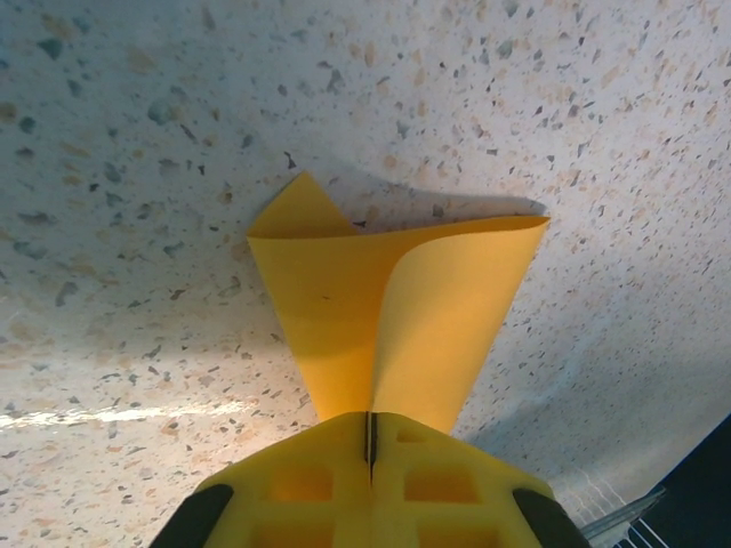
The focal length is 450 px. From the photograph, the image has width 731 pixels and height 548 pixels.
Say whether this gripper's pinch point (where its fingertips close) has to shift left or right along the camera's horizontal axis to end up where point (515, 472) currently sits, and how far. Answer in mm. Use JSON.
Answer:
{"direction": "right", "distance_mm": 21}

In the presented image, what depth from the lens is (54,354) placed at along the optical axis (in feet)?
0.26

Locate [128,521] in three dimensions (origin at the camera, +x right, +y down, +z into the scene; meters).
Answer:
(-0.061, 0.063, 0.112)

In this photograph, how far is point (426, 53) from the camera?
7.9cm

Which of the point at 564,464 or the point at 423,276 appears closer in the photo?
the point at 423,276

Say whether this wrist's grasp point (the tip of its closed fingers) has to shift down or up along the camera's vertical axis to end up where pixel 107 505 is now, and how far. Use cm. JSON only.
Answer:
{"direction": "down", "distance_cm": 2.1}

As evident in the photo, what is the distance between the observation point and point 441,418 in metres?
0.15

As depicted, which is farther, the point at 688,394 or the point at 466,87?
the point at 688,394

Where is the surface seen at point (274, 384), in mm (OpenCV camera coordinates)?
(-22, 27, 109)

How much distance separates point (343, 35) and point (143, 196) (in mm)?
41

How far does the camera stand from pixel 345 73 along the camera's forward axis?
7.4 centimetres

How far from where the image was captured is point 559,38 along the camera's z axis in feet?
0.30

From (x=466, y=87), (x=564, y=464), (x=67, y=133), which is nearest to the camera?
(x=67, y=133)

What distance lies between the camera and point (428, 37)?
0.254ft

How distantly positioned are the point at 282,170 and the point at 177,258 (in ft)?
0.08

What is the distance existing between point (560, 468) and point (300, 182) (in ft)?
0.92

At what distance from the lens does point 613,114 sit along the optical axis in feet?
0.37

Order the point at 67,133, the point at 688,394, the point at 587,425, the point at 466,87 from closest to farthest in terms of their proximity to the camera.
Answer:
the point at 67,133 → the point at 466,87 → the point at 587,425 → the point at 688,394

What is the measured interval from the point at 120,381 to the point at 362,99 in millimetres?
71

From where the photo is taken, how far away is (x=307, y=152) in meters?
0.08

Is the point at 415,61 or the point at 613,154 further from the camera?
the point at 613,154

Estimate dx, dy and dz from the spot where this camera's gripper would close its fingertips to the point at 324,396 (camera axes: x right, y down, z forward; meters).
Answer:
(-0.012, -0.002, 0.024)

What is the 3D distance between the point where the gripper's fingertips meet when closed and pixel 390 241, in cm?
4.1

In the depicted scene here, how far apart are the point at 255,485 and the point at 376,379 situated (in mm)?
56

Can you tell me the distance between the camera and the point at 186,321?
0.09 metres

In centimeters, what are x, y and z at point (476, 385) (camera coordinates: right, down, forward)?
(4.0, 4.0, 16.0)

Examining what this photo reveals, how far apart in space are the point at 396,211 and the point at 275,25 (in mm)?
44
